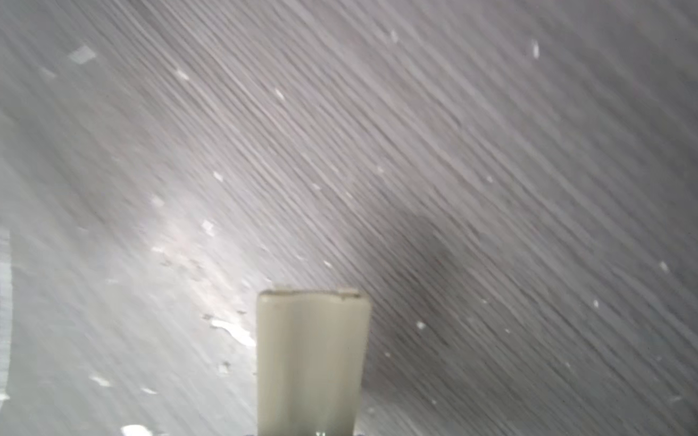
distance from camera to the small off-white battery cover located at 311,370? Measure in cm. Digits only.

7.6

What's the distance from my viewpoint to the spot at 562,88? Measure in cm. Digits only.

11.5

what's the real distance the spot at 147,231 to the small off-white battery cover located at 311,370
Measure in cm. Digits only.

8.9

